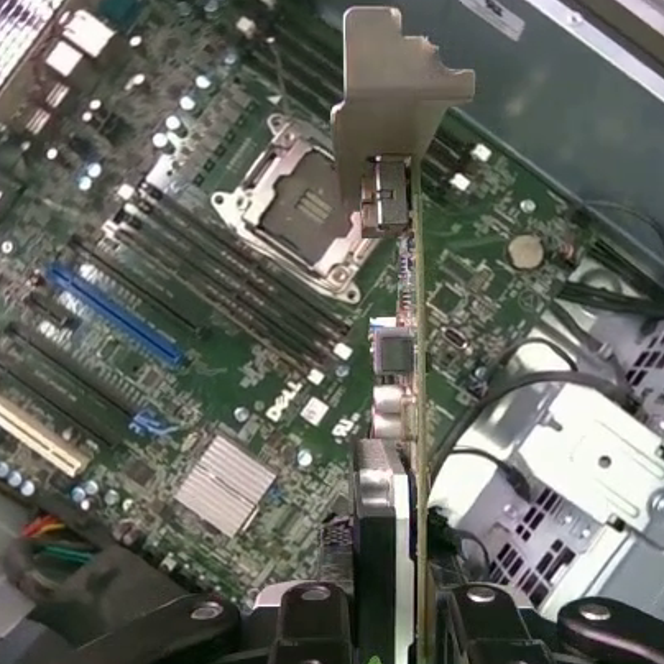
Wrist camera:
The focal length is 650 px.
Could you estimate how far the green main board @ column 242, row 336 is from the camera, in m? 0.372 meters
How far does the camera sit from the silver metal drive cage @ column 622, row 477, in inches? 11.7 inches
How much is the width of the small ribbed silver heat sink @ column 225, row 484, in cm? 4.3 centimeters
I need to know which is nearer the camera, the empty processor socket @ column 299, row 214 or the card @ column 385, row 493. the card
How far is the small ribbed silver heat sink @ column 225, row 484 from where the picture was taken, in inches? 14.4 inches
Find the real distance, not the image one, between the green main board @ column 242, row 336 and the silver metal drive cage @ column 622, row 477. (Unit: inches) 8.4 inches
